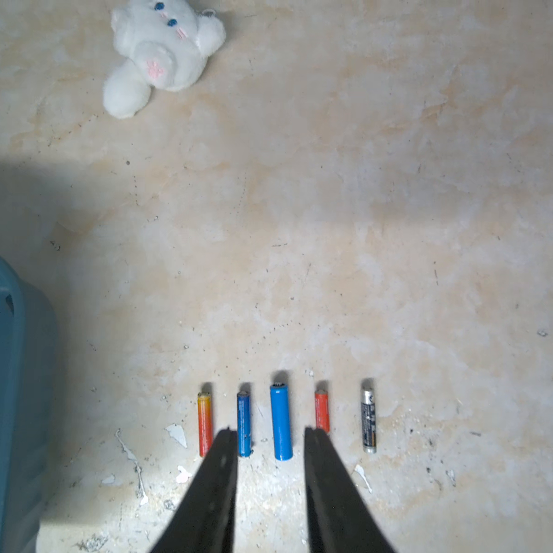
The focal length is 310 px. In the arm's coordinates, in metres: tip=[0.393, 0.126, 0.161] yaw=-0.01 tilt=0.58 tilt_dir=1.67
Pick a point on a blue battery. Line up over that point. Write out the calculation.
Blue battery: at (280, 388)
Where the gripper would land: (271, 364)
Error right in the image ~ 0.007 m
Error up in the image ~ -0.014 m
Image right, in the arm's axes = (cos(yaw), sin(yaw)) = (cos(-0.01), sin(-0.01)) = (1.000, -0.010)
Image up, in the arm's axes = (-sin(yaw), cos(yaw)) = (0.010, 1.000)
Move = error right * image right + error up * image up = 0.007 * (1.000, -0.010) + (-0.014) * (0.010, 1.000) = (0.007, -0.014) m
Target = tip + move = (0.393, 0.126) + (0.007, -0.014) = (0.400, 0.112) m
Distance to move = sqrt(0.007**2 + (-0.014)**2) = 0.016 m
Already lined up (within 0.02 m)? 0.016 < 0.02, so yes
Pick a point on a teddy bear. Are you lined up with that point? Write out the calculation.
Teddy bear: at (166, 37)
Where the gripper would land: (271, 364)
Error right in the image ~ -0.078 m
Error up in the image ~ 0.231 m
Image right, in the arm's axes = (cos(yaw), sin(yaw)) = (cos(-0.01), sin(-0.01)) = (1.000, -0.010)
Image up, in the arm's axes = (-sin(yaw), cos(yaw)) = (0.010, 1.000)
Move = error right * image right + error up * image up = -0.078 * (1.000, -0.010) + 0.231 * (0.010, 1.000) = (-0.076, 0.232) m
Target = tip + move = (0.393, 0.126) + (-0.076, 0.232) = (0.317, 0.358) m
Distance to move = sqrt((-0.076)**2 + 0.232**2) = 0.244 m
Lined up (within 0.02 m)? 0.244 >= 0.02, so no
